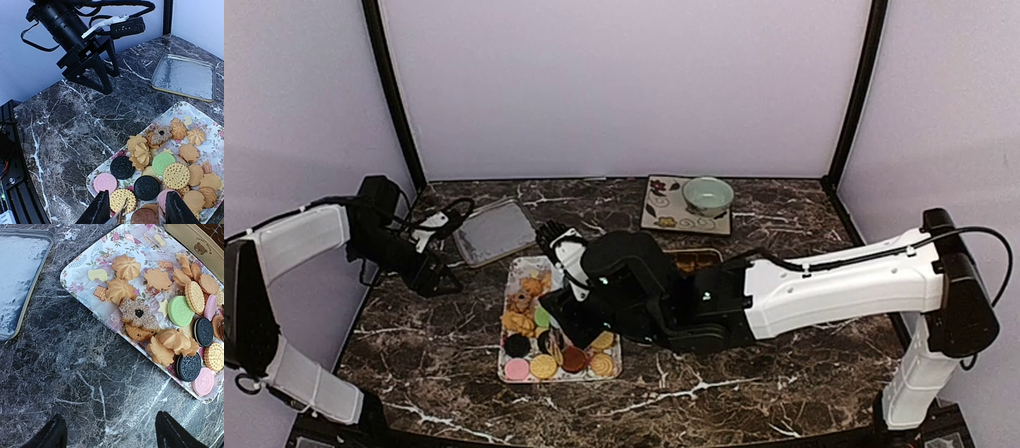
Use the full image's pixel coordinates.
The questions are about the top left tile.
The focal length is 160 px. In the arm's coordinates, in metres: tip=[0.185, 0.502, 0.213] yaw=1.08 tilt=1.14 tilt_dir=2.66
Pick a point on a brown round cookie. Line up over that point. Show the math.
Brown round cookie: pixel (144, 219)
Where the gripper would land: (139, 217)
Gap right in the image ~ 0.008 m
Gap up in the image ~ -0.004 m
Image right, in the arm's axes = (cos(yaw), sin(yaw)) = (cos(1.08), sin(1.08)) = (0.471, 0.882)
Image up, in the arm's axes = (-sin(yaw), cos(yaw)) = (-0.882, 0.471)
Move = gap right * image right + gap up * image up = 0.008 * (0.471, 0.882) + (-0.004) * (-0.882, 0.471) = (0.007, 0.005) m
Goal = tip + move = (0.185, 0.502) + (0.007, 0.005) = (0.192, 0.507) m
Distance to move = sqrt(0.007**2 + 0.005**2) = 0.009 m
Lined up before the move (within 0.02 m)? 0.009 < 0.02, so yes
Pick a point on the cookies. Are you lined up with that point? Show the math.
Cookies: pixel (176, 176)
Where the gripper would land: (139, 217)
Gap right in the image ~ 0.064 m
Gap up in the image ~ 0.067 m
Image right, in the arm's axes = (cos(yaw), sin(yaw)) = (cos(1.08), sin(1.08)) = (0.471, 0.882)
Image up, in the arm's axes = (-sin(yaw), cos(yaw)) = (-0.882, 0.471)
Move = gap right * image right + gap up * image up = 0.064 * (0.471, 0.882) + 0.067 * (-0.882, 0.471) = (-0.029, 0.088) m
Goal = tip + move = (0.185, 0.502) + (-0.029, 0.088) = (0.156, 0.590) m
Distance to move = sqrt((-0.029)**2 + 0.088**2) = 0.093 m
Lined up (within 0.02 m)? 0.093 >= 0.02, so no
